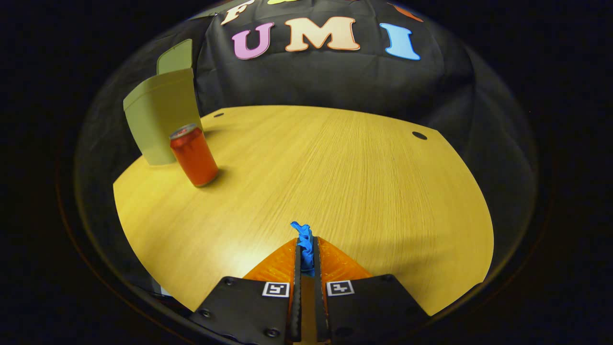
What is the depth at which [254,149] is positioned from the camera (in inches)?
13.69

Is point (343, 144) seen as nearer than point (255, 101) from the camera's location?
Yes

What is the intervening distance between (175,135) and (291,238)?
0.254m

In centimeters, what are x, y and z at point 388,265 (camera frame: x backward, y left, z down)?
(-15.3, -10.7, 11.0)

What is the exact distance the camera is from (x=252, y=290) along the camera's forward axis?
2.44 inches

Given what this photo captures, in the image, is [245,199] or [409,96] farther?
[409,96]

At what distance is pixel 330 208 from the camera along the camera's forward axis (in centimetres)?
22.2

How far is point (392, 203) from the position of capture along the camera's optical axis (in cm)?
22.1

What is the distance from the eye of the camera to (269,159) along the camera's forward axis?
0.315 meters

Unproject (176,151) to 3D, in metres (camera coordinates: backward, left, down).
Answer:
(-0.191, 0.209, -0.069)

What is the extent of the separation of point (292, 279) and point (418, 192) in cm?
27.2

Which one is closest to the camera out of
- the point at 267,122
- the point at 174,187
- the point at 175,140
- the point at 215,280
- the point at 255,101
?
the point at 215,280

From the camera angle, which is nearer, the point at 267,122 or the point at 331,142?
the point at 331,142

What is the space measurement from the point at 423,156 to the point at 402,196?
0.648 feet

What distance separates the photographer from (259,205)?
0.755 ft

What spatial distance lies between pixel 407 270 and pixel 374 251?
0.198 ft

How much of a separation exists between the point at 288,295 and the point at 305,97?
838 mm

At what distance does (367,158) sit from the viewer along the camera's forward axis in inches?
12.10

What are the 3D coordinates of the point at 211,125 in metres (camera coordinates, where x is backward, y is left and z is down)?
(-0.518, 0.369, -0.289)

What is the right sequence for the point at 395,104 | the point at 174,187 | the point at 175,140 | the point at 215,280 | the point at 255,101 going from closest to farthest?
1. the point at 215,280
2. the point at 175,140
3. the point at 174,187
4. the point at 395,104
5. the point at 255,101

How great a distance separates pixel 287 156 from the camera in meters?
0.320

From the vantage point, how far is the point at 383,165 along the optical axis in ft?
0.952

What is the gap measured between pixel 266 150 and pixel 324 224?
9.05 inches
